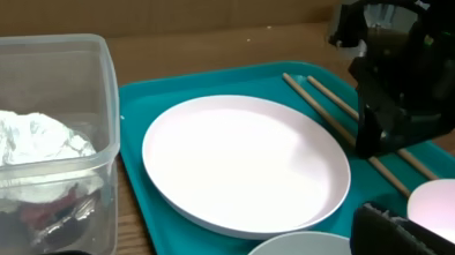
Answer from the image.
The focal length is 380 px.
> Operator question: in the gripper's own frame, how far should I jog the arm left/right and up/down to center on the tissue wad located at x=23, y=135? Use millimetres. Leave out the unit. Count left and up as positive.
[116, -90]
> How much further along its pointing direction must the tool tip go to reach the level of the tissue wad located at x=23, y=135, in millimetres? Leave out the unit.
170
